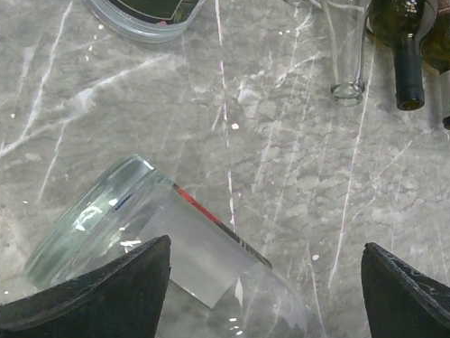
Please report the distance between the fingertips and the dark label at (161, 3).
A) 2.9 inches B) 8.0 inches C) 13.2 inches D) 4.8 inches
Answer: B) 8.0 inches
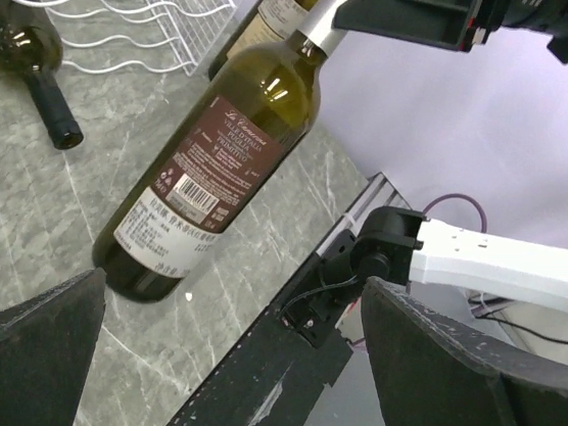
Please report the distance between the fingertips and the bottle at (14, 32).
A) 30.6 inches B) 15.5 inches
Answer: B) 15.5 inches
